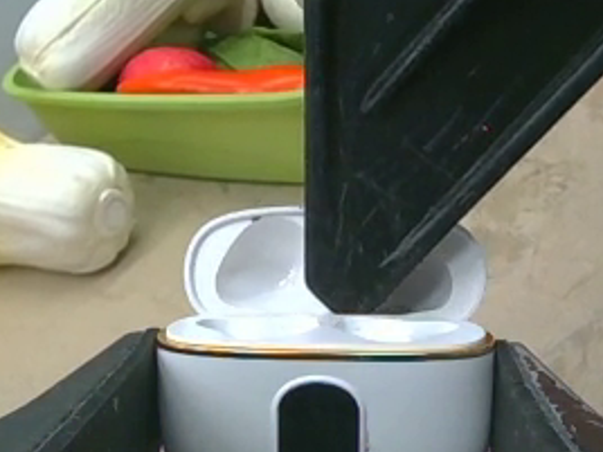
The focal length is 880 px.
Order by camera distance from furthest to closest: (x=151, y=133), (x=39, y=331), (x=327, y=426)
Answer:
(x=151, y=133), (x=39, y=331), (x=327, y=426)

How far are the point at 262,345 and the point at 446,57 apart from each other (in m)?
0.055

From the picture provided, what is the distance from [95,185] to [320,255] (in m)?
0.409

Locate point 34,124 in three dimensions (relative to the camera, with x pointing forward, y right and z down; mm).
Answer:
(776, -228, -87)

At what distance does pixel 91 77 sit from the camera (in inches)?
24.62

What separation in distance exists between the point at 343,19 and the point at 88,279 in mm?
447

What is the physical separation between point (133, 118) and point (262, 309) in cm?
45.0

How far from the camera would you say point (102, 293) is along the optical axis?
0.547 m

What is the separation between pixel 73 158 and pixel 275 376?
448mm

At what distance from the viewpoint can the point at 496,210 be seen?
0.489 m

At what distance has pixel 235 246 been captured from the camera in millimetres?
155

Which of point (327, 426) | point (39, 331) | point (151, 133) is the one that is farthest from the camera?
point (151, 133)

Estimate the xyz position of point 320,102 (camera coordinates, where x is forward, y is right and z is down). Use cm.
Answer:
(14.8, 0.3, -2.1)

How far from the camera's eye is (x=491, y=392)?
13.6 cm

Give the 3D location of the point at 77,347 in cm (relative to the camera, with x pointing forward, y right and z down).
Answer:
(50.8, -12.6, 6.9)

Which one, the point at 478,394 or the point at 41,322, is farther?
the point at 41,322

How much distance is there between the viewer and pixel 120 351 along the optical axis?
0.137 meters

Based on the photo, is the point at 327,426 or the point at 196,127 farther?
the point at 196,127

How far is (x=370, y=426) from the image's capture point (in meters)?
0.130

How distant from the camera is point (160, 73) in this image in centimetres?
58.9

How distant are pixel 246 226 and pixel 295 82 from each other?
404mm

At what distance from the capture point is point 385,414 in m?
0.129

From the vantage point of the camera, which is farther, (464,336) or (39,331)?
(39,331)
